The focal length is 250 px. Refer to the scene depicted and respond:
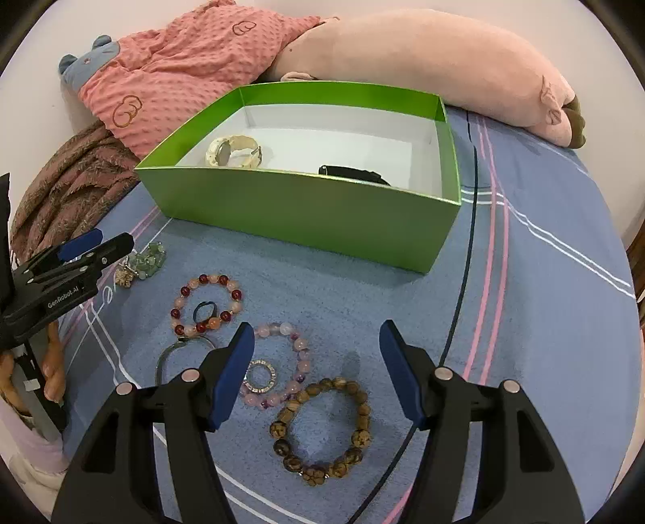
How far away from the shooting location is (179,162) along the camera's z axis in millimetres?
234

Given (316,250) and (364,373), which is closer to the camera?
(364,373)

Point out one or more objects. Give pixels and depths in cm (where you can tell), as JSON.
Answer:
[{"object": "box", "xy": [306, 210], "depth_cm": 16.0}, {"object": "bedspread", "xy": [544, 282]}, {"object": "pillow", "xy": [182, 81], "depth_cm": 30.7}]

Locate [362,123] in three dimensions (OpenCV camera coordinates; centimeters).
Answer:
(5.6, -18.0, 27.9)

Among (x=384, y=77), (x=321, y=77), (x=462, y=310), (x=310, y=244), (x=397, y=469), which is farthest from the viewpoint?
(x=321, y=77)

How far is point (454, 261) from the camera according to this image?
0.587ft

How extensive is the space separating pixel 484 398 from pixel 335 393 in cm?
9.4

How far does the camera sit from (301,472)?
0.106 metres

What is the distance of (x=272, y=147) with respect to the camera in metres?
0.290

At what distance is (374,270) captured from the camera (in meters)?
0.182

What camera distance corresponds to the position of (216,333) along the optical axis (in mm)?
164

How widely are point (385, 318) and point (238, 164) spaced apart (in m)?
0.243

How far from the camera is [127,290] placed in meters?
0.190

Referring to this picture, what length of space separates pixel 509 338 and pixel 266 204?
0.206 m

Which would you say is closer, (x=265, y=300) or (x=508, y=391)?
(x=508, y=391)

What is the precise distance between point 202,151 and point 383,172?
21.9cm

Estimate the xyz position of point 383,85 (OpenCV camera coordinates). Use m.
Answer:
(0.076, -0.208, 0.228)

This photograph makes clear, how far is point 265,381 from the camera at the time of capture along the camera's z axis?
0.471 feet
